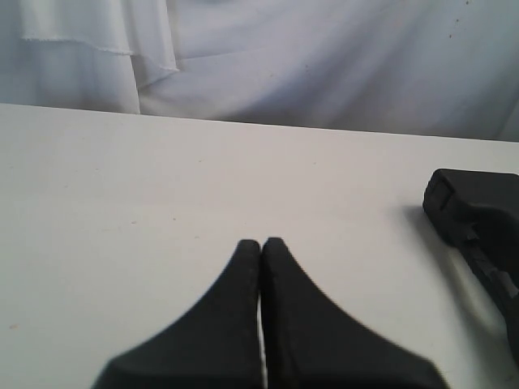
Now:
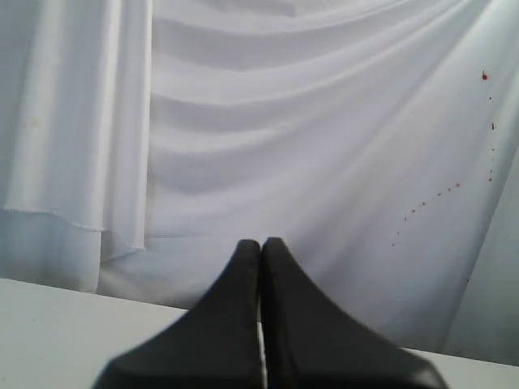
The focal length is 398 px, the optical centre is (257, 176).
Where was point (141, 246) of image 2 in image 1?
[173, 67]
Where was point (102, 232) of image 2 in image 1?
[131, 55]
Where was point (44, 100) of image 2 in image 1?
out of view
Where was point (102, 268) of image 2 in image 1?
[141, 95]
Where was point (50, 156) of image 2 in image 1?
out of view
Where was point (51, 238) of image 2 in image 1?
[82, 67]
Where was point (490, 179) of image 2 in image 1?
out of view
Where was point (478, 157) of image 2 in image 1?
out of view
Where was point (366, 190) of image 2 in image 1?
out of view
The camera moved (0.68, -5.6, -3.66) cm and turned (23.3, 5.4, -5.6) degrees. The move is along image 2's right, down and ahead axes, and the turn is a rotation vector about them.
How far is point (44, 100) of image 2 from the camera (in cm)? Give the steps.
Match in image 1: out of view, so can't triangulate
Depth by eye ≈ 80.0 cm
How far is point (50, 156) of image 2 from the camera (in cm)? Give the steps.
Match in image 1: out of view, so can't triangulate
Depth by eye ≈ 83.3 cm
